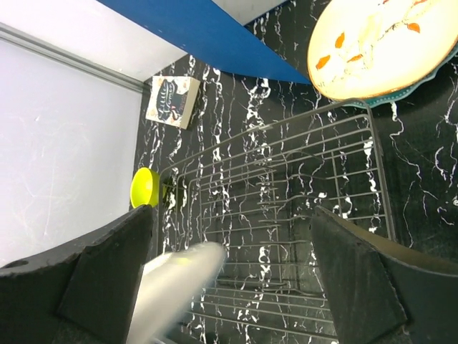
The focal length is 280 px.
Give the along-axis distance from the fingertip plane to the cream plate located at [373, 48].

roughly 0.308 m

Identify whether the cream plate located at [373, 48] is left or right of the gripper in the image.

right

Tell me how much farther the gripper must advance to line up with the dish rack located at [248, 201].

roughly 0.227 m

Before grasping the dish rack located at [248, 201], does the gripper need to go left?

no

